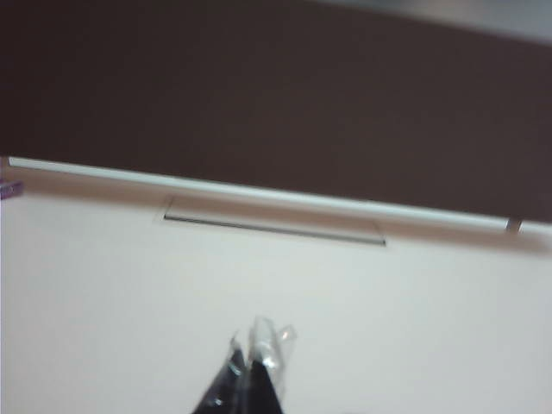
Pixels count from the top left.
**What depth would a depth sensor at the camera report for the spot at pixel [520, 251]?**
737 millimeters

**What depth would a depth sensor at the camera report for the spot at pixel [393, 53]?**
642 millimeters

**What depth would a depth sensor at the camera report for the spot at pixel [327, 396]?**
368 millimeters

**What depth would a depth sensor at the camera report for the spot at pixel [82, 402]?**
324 millimeters

